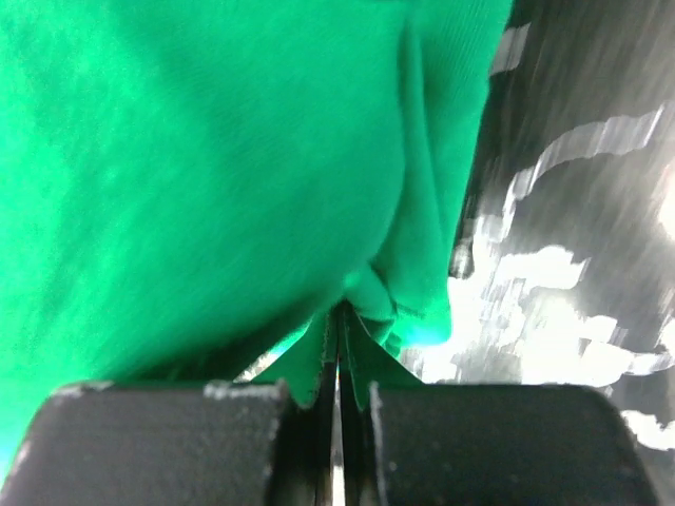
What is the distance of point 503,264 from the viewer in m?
0.130

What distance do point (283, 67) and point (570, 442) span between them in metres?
0.076

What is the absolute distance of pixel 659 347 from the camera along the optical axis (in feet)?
0.414

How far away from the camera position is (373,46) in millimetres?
85

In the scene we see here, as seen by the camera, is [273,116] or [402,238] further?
[402,238]

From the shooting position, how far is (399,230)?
0.115 m

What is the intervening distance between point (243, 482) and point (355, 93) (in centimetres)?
7.6

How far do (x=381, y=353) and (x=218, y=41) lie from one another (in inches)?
2.91

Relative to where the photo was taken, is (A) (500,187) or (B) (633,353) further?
(B) (633,353)

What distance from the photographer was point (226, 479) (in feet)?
0.097

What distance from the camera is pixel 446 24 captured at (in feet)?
0.280

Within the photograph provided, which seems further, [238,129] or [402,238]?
[402,238]

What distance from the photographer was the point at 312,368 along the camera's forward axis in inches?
3.45

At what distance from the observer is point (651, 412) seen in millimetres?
149

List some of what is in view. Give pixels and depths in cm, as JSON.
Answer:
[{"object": "desk", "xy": [570, 232], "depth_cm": 11.2}]

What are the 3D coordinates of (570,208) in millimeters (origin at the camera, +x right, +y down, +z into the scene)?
(60, -13, 107)

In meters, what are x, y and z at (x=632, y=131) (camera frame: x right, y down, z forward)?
(0.063, -0.027, 0.089)
